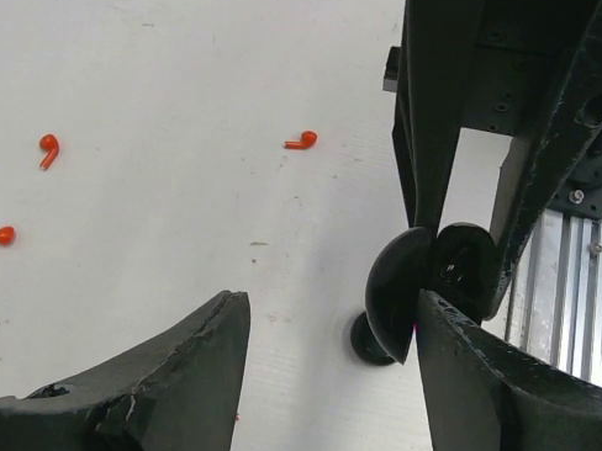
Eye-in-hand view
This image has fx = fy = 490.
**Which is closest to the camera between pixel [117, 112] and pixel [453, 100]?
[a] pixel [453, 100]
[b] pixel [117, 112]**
a

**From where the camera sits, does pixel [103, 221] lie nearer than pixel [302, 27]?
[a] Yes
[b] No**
a

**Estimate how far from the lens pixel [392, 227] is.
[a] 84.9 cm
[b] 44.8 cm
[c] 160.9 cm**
b

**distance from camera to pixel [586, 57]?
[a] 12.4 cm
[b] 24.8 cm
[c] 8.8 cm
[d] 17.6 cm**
a

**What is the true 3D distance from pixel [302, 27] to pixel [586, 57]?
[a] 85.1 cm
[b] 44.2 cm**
b

